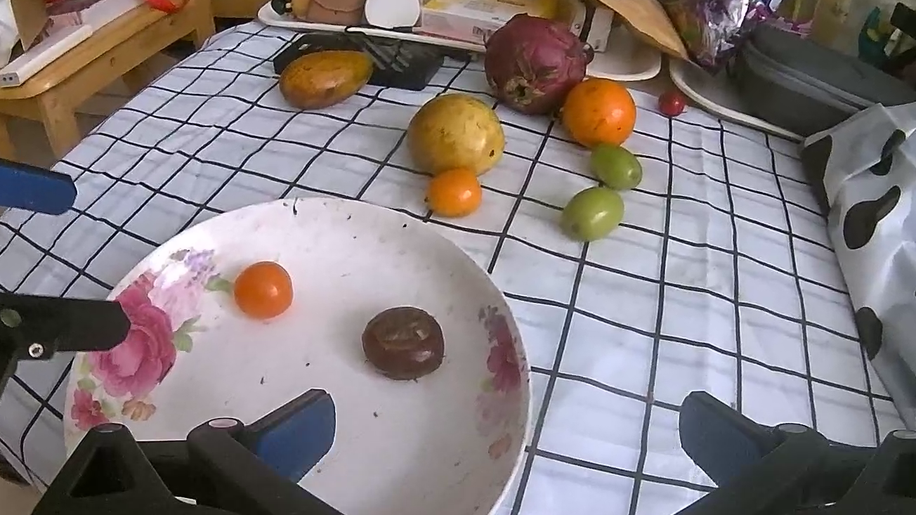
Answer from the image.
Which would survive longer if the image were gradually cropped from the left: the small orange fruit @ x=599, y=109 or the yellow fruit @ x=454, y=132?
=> the small orange fruit
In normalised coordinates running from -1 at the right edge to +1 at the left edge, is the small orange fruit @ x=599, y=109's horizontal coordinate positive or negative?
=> negative
